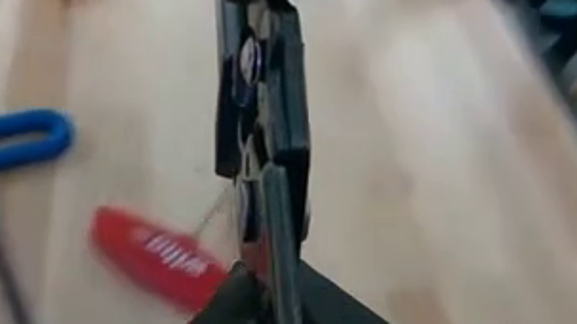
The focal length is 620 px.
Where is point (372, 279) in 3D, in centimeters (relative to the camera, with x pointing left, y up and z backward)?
(-3.7, -5.3, -28.4)

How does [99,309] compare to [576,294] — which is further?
[576,294]

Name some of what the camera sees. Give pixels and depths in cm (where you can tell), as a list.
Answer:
- red-handled screwdriver (151,256): 23.8 cm
- pivot (246,60)

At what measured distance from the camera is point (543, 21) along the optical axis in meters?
0.695

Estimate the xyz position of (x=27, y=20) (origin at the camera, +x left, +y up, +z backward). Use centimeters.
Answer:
(14.2, 7.7, -32.5)

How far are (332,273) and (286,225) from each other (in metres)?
0.203

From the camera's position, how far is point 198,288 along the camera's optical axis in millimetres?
236

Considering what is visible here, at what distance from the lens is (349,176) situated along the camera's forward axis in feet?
1.060

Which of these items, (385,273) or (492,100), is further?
(492,100)

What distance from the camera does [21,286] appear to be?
0.739ft

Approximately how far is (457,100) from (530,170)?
2.41 inches

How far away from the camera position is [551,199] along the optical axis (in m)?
0.362

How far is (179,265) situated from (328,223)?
0.086m

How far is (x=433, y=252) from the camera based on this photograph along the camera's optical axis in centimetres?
30.7

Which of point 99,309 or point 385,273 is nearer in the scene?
point 99,309

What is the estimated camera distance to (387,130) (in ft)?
1.175

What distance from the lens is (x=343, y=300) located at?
0.285ft

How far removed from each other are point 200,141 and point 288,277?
231mm
